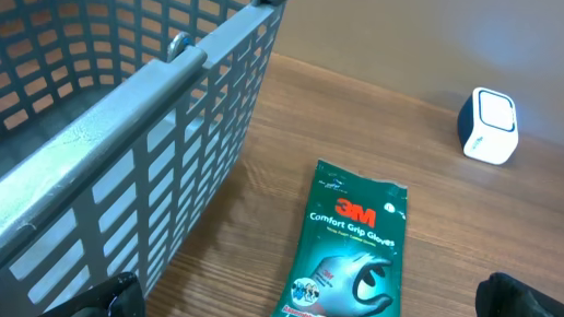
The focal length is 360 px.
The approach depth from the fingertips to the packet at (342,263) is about 9.6 in.
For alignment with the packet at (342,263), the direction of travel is right.
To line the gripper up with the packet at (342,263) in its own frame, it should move 1.2 in right and 8.1 in down.
